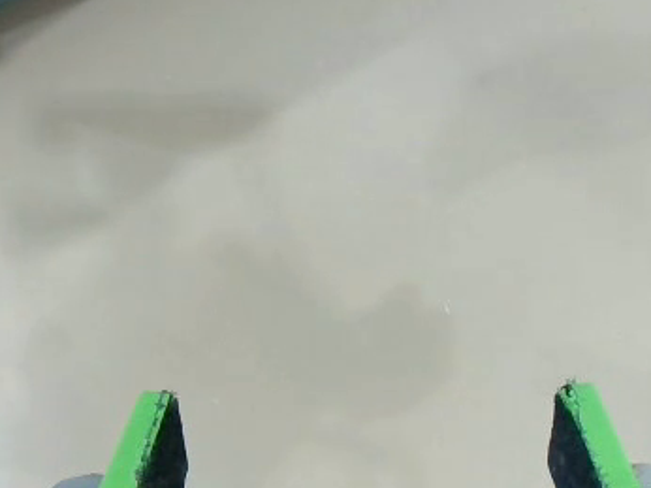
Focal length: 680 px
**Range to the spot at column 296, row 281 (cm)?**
25cm.

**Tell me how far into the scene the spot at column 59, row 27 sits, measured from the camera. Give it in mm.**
218mm.

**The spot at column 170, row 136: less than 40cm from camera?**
Yes.

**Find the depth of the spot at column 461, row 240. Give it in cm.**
25cm.

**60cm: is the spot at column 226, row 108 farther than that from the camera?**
No.

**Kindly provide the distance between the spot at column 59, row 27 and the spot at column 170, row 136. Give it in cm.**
6cm.

